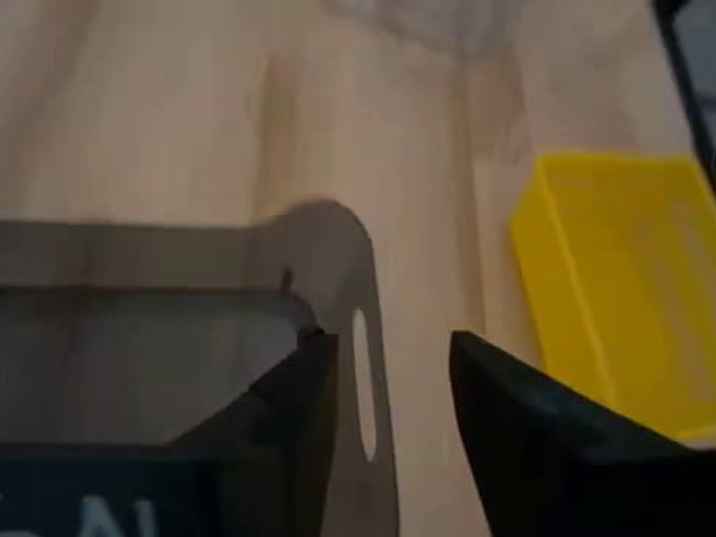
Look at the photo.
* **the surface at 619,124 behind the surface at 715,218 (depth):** 98 millimeters
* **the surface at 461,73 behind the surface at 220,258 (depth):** 97 millimeters
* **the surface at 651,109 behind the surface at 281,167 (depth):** 102 millimeters
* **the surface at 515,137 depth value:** 339 millimeters
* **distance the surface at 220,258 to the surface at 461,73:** 223 millimeters
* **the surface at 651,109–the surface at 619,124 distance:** 41 millimeters
